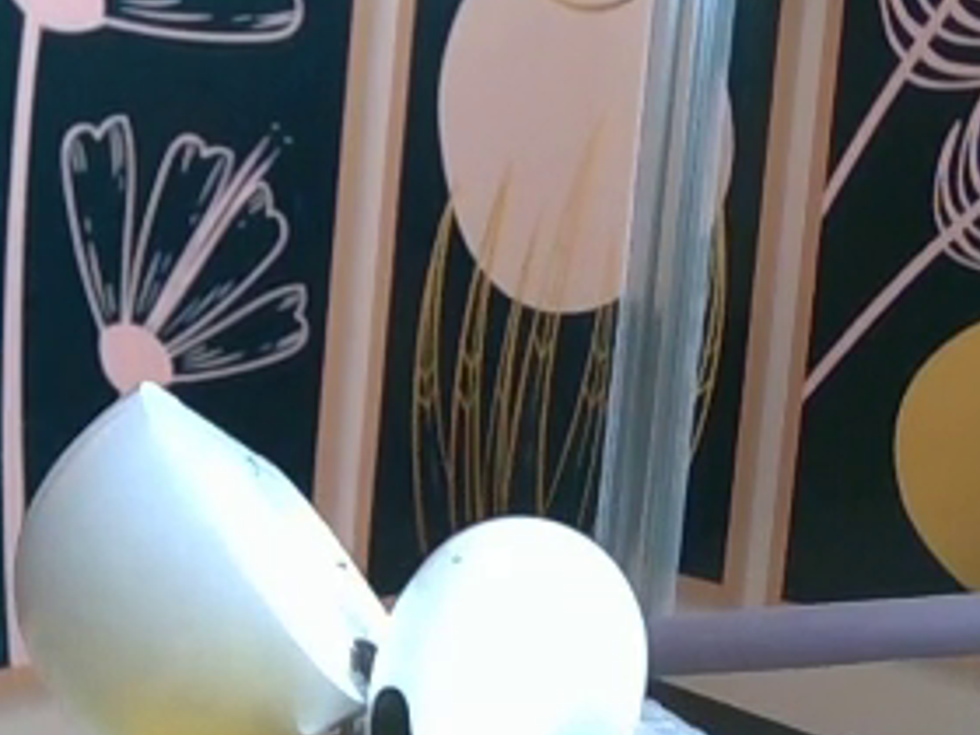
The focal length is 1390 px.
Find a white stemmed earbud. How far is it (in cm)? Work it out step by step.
Location: (512, 649)
Edge pixels: (379, 642), (645, 642)
Size in the image = 645 - 379 = 266 px
Actual size ≈ 1.6 cm
Distance from the camera = focal length × actual size / size in the image = 1390 × 1.6 / 266 = 8.4 cm
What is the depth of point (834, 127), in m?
0.84
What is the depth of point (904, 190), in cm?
81.6
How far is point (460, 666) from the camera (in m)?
0.07
